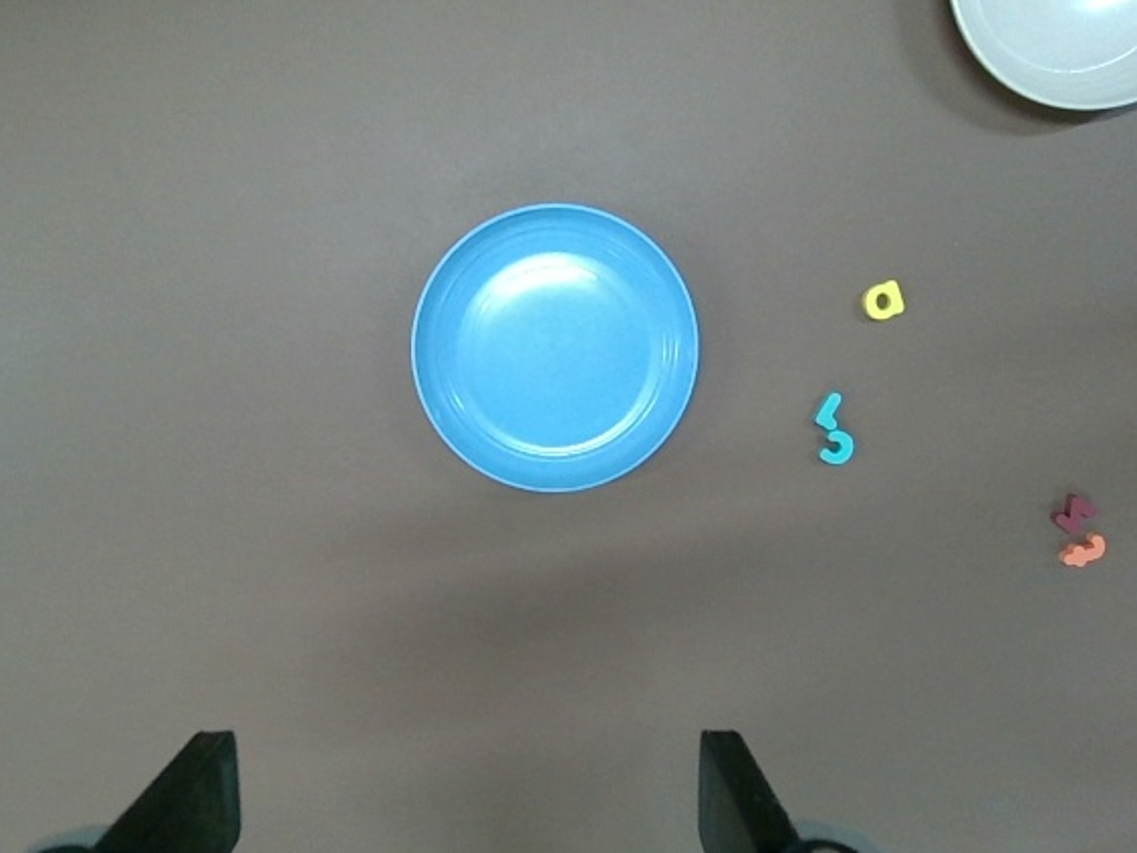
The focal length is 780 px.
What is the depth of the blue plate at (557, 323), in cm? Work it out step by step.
Real size ≈ 19.7 cm
Opposite edges: (554, 204), (554, 491)
Size in the image = 491 − 204 = 287 px
Distance from the camera = focal length × real size / size in the image = 780 × 19.7 / 287 = 53.5 cm
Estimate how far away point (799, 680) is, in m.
0.603
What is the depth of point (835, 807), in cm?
62.2
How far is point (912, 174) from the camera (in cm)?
53.3
